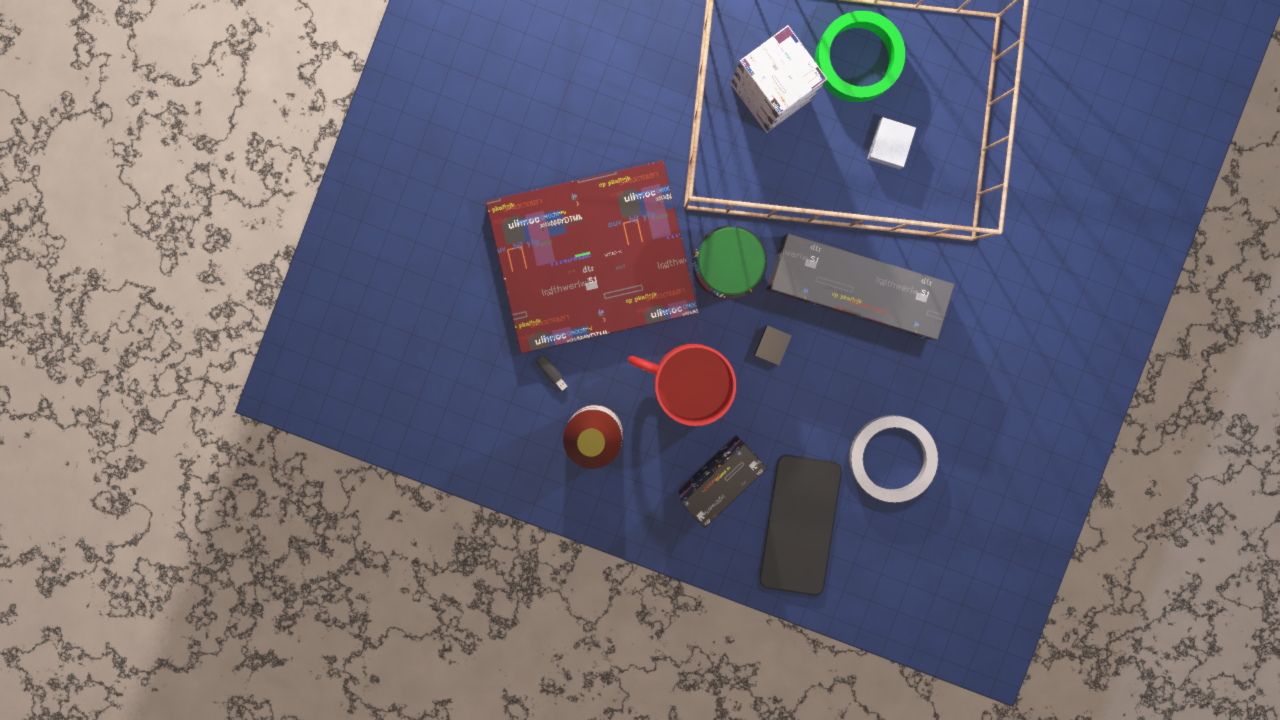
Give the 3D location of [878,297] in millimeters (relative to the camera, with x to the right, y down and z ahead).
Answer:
(274, -72, 2133)

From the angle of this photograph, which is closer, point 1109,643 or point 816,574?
point 816,574

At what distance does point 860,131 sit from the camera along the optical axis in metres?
2.207

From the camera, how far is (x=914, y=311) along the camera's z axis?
2133mm

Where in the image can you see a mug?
(692, 383)

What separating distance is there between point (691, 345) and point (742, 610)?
0.830 metres

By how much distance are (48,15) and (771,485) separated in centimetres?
138.1

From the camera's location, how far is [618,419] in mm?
2184

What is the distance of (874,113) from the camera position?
220.7cm

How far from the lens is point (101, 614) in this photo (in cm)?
282.6

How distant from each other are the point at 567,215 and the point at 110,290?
957 millimetres

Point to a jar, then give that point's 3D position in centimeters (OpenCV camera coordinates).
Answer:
[729,262], at (10.1, -11.0, 209.4)

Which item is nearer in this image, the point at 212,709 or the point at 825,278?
the point at 825,278

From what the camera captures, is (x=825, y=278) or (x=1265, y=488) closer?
(x=825, y=278)

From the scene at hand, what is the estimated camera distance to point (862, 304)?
6.997 ft

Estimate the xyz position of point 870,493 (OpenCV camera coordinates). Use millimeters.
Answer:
(273, 158, 2192)

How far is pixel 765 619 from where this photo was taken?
2827 mm

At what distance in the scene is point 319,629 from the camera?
9.274 ft

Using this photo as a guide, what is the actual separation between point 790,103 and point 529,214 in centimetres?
36.0
